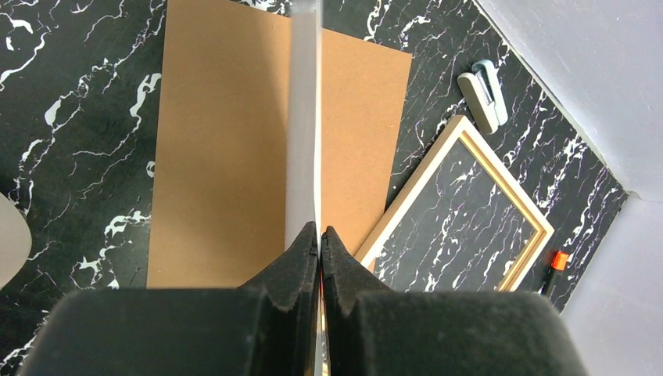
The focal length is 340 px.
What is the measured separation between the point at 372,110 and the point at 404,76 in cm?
6.7

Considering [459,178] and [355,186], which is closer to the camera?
[355,186]

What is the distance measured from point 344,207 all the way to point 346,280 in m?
0.38

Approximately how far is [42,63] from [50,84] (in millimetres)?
19

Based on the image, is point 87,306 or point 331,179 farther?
point 331,179

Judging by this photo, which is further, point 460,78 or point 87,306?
point 460,78

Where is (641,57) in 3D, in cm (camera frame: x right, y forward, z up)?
(42.4, 44.9, 17.9)

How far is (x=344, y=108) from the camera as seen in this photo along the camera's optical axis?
43.7 centimetres

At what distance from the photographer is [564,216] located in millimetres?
675

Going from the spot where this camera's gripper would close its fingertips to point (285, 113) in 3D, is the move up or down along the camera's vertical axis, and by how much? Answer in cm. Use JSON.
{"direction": "up", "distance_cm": 11.2}

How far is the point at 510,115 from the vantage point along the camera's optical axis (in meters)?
0.56

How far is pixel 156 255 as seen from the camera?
383 millimetres

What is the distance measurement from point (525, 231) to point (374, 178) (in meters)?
0.36

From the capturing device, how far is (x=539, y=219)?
63.0 cm

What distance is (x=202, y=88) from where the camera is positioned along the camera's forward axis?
36.6 cm

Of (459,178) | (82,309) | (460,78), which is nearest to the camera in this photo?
(82,309)

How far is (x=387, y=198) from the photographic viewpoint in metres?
0.49

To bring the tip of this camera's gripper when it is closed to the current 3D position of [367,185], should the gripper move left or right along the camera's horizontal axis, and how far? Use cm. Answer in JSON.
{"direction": "right", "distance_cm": 6.1}

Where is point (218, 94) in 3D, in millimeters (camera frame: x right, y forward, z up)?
(-119, 375, 108)

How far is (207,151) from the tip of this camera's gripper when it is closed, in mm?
275

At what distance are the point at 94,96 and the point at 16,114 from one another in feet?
0.22

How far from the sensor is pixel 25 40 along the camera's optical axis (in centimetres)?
30.4

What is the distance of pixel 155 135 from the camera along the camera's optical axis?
1.184 feet

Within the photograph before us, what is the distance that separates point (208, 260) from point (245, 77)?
219 millimetres

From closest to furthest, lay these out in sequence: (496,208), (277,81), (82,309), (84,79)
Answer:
(82,309) → (84,79) → (277,81) → (496,208)

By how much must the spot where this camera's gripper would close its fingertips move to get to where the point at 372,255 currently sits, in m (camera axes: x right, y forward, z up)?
(0.069, 0.331, -0.073)

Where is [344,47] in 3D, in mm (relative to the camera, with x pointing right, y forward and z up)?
(24, 419, 178)
